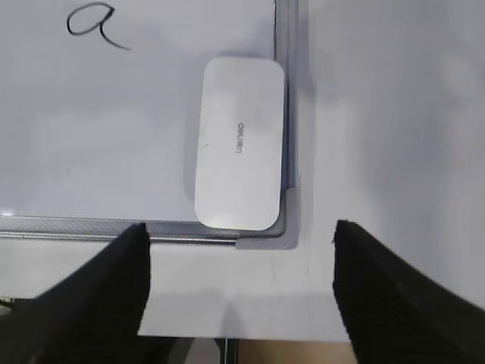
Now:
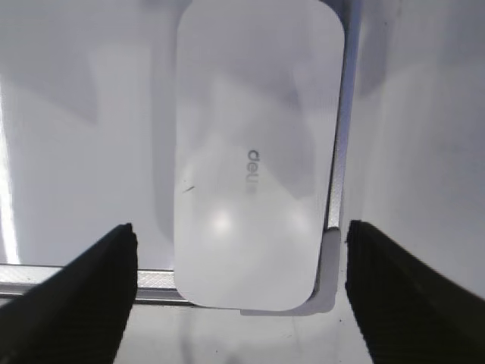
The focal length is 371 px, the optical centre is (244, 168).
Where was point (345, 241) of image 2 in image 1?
[304, 207]
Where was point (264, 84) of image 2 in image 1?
[246, 92]
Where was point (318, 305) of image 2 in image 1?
[287, 241]
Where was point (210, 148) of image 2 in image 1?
[218, 123]
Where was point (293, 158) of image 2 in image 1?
[263, 127]
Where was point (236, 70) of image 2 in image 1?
[232, 86]
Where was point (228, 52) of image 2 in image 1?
[228, 78]
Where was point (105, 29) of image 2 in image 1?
[163, 82]
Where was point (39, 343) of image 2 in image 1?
on the gripper
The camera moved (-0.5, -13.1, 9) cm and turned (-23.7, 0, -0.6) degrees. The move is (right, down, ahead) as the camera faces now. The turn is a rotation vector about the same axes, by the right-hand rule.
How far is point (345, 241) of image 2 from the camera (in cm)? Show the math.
In image 1: (304, 207)
Lens distortion: small
Corrected for the turn = (304, 207) rotated by (23.7, 0, 0.6) degrees = (307, 50)
Parallax in y = 50 - 241 = -191 px
Pixels from centre = 50 - 168 = -118 px
Depth = (focal length · move down - pixels from centre · move ahead) / parallax = (371 · (-13.1) - (-118) · 9) / (-191) = (-4860.1 - (-1062)) / (-191) = -3798.1 / (-191) = 19.9 cm
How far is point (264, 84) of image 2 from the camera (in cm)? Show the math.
In image 1: (246, 92)
Lens distortion: small
Corrected for the turn = (246, 92) rotated by (23.7, 0, 0.6) degrees = (248, -94)
Parallax in y = -94 - 84 = -178 px
Pixels from centre = -94 - 168 = -262 px
Depth = (focal length · move down - pixels from centre · move ahead) / parallax = (371 · (-13.1) - (-262) · 9) / (-178) = (-4860.1 - (-2358)) / (-178) = -2502.1 / (-178) = 14.1 cm
